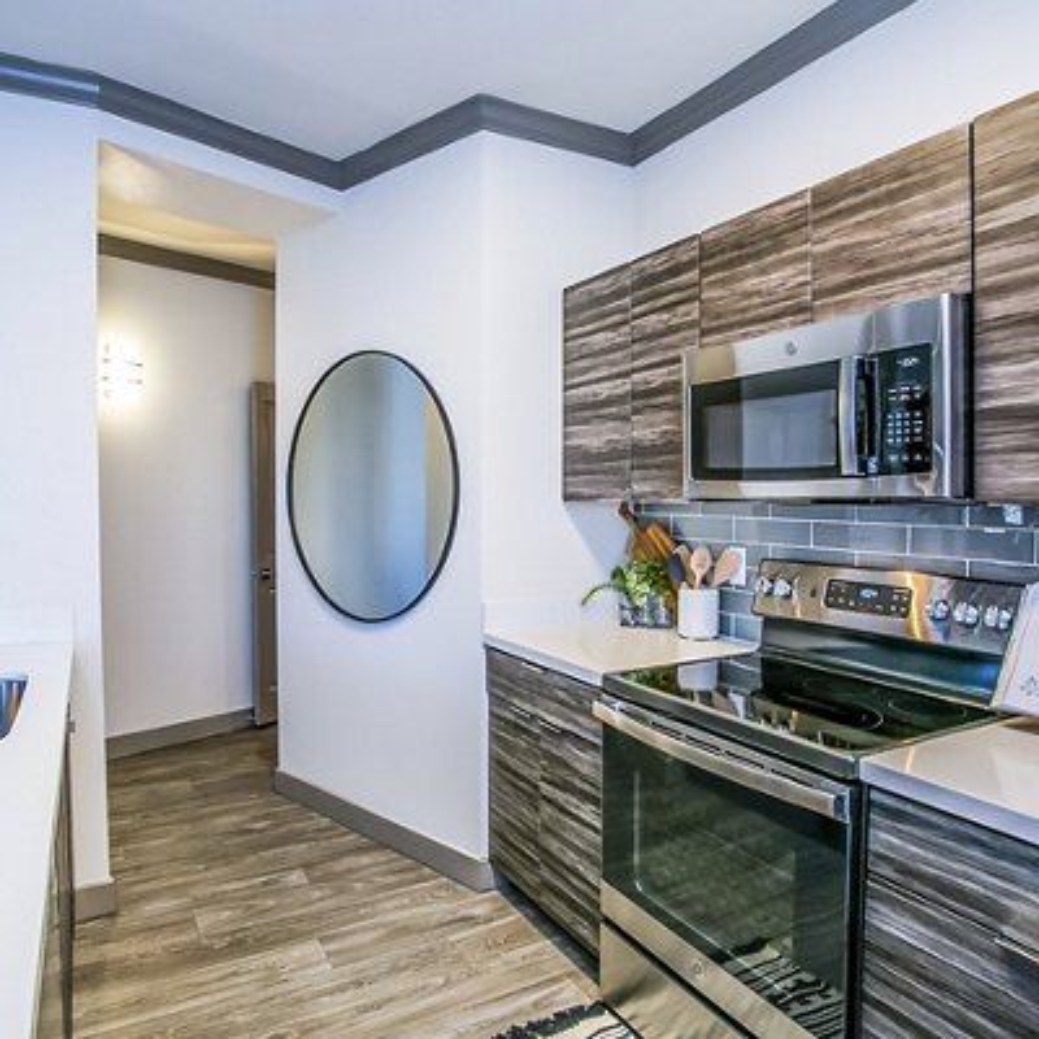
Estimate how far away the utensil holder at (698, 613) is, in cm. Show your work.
Edges: (698, 587), (698, 640)
Actual size ≈ 17.3 cm
Size in the image = 640 − 587 = 53 px
Focal length ≈ 770 px
Distance = focal length × actual size ÷ size in the image = 770 × 17.3 ÷ 53 = 251.3 cm
